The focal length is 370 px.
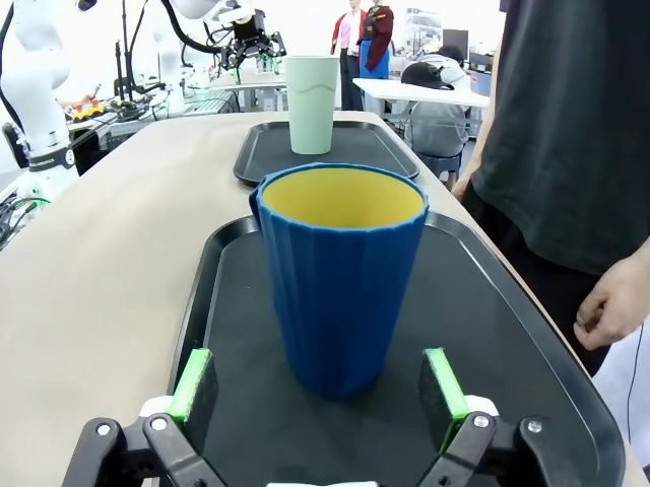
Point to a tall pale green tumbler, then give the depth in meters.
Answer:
(311, 101), 0.534 meters

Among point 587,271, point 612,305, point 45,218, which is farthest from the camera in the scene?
point 45,218

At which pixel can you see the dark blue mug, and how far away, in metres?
(340, 274), 0.152 metres

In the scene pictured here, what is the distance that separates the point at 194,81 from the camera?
2216 mm

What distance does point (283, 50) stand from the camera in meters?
0.76

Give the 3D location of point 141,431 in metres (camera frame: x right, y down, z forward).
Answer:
(-0.052, 0.051, 0.086)

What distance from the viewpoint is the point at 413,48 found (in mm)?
4407

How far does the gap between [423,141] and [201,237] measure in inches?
76.05

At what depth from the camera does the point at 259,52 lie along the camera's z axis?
754 millimetres

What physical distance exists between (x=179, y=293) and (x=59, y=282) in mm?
142

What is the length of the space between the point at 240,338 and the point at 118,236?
22.8 centimetres

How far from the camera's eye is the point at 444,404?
0.328 feet

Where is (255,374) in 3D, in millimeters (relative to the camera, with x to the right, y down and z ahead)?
(-45, 79, 224)

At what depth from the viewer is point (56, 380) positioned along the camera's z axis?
0.20 meters

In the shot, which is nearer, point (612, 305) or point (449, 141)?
point (612, 305)

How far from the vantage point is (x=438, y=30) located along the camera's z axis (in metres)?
4.10

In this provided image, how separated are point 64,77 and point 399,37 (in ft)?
15.90

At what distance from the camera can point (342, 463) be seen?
17.4cm

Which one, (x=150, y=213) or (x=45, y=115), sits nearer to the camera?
(x=150, y=213)
